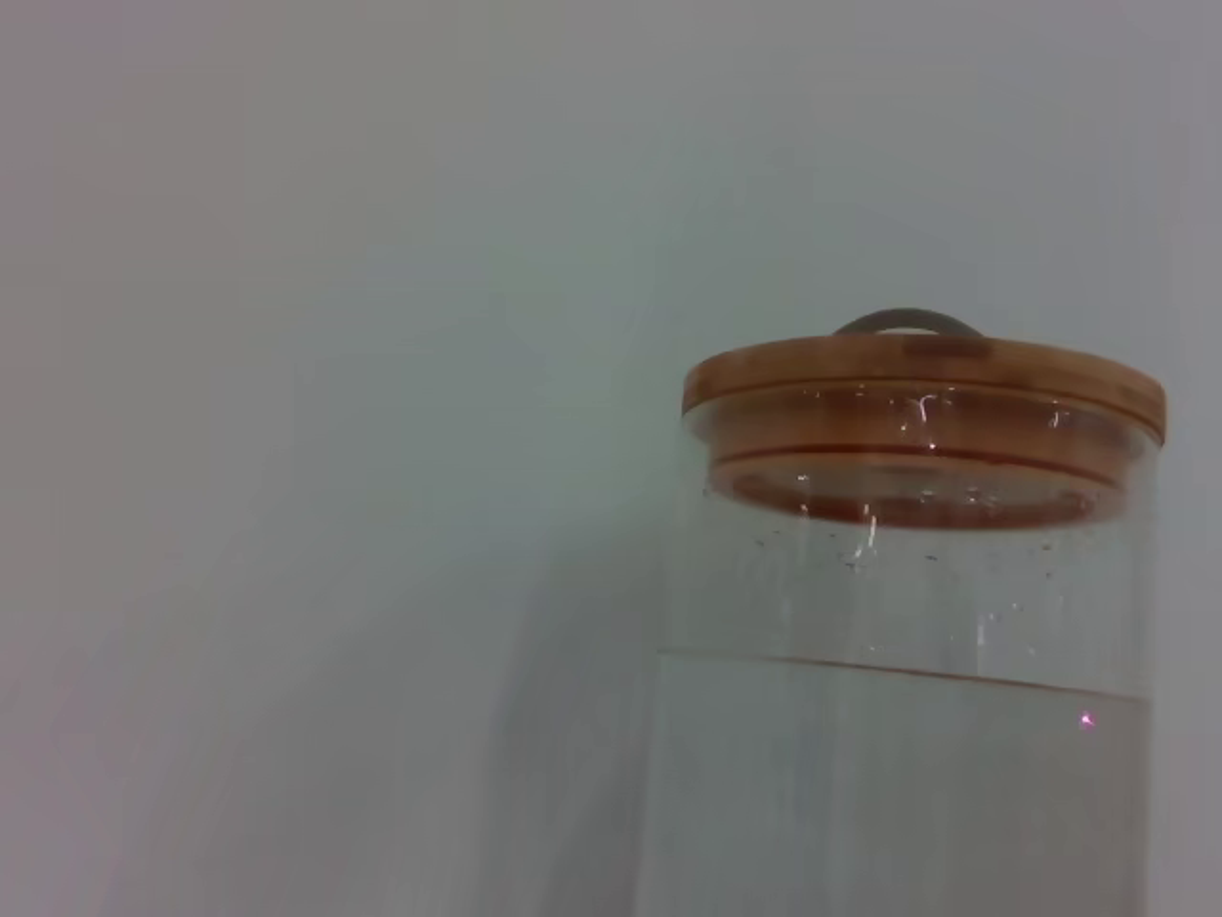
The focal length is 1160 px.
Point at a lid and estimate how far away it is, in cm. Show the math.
Location: (951, 428)
Edge pixels: (683, 408), (1164, 428)
Size in the image = √((1164 − 683)² + (428 − 408)²) = 481 px
Physical size ≈ 13.6 cm
Depth = focal length × physical size / size in the image = 1160 × 13.6 / 481 = 32.8 cm
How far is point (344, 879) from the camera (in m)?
0.432
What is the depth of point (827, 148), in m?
0.507
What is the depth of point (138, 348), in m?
0.459
